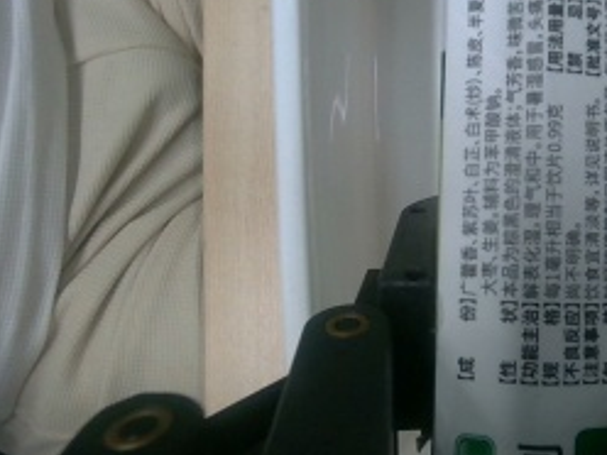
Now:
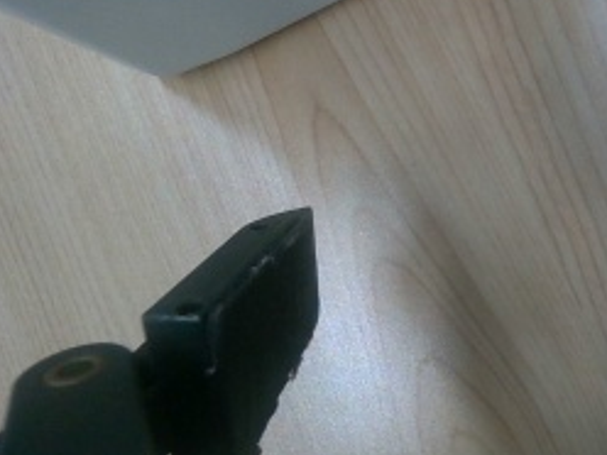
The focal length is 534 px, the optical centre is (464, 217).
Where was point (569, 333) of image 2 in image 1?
out of view
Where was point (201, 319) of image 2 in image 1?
on the gripper
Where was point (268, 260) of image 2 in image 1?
on the gripper
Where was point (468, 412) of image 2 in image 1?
out of view
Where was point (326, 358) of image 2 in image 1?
out of view
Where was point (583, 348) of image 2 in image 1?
out of view
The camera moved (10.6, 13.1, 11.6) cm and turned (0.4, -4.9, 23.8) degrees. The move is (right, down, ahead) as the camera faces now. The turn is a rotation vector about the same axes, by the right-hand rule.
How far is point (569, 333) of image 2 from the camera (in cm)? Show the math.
In image 1: out of view, so can't triangulate
Estimated depth ~ 14.5 cm
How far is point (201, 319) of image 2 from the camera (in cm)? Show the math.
In image 1: it moves with the camera, so can't triangulate
Estimated depth ~ 6.3 cm
